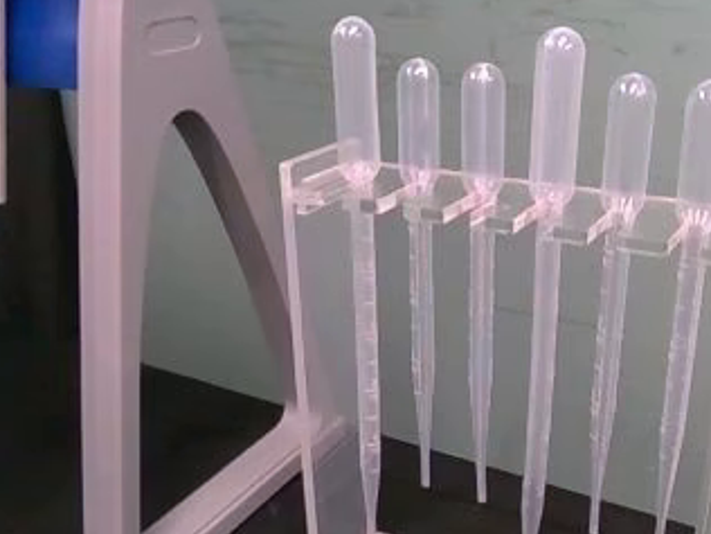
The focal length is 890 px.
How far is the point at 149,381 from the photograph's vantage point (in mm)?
573

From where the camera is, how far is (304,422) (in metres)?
0.342

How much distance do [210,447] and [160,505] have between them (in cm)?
5.2

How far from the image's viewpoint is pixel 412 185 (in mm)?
296

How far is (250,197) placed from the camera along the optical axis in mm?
407

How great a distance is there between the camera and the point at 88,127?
1.106ft

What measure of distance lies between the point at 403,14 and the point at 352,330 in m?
0.459

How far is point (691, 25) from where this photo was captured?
589mm

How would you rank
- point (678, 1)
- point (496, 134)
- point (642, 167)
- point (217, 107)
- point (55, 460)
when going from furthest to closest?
point (678, 1) → point (55, 460) → point (217, 107) → point (496, 134) → point (642, 167)

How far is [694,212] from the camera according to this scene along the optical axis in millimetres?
247

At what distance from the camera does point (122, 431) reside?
357mm

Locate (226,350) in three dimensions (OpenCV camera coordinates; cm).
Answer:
(-14.3, 9.5, 100.6)

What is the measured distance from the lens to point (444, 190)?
292mm

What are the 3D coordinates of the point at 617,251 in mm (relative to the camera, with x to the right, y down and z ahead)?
(82, -5, 271)

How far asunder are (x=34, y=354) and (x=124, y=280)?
0.987ft

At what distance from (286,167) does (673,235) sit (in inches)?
5.12

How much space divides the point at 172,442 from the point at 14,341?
184mm

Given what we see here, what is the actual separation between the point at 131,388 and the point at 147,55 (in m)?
0.128

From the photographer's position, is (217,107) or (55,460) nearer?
(217,107)

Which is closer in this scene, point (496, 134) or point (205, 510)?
point (496, 134)

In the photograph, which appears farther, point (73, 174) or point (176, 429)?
point (73, 174)

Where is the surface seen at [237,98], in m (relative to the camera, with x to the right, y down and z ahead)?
(-0.049, -0.071, 0.389)

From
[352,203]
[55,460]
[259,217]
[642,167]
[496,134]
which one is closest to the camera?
[642,167]
